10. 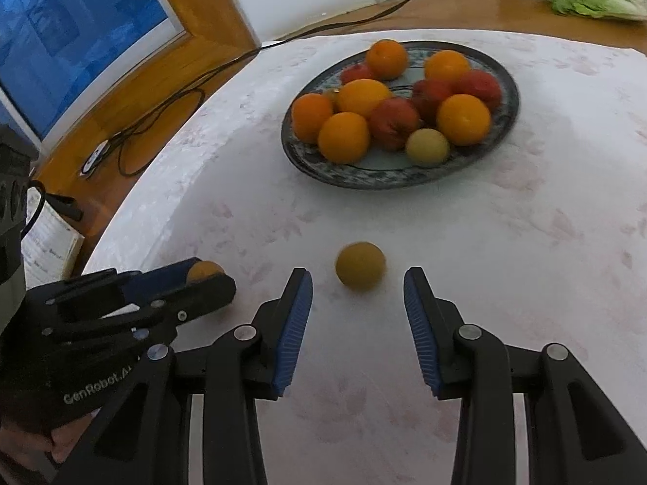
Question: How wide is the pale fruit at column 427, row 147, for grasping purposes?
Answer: 25 millimetres

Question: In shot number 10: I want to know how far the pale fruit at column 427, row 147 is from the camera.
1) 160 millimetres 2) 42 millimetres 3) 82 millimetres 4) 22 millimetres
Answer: 1)

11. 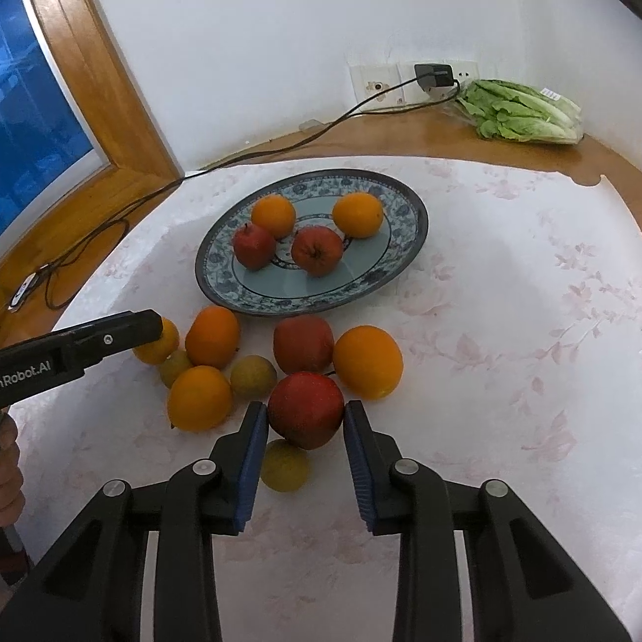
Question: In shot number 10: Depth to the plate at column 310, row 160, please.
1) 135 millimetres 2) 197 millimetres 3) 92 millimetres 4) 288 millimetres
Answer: 2)

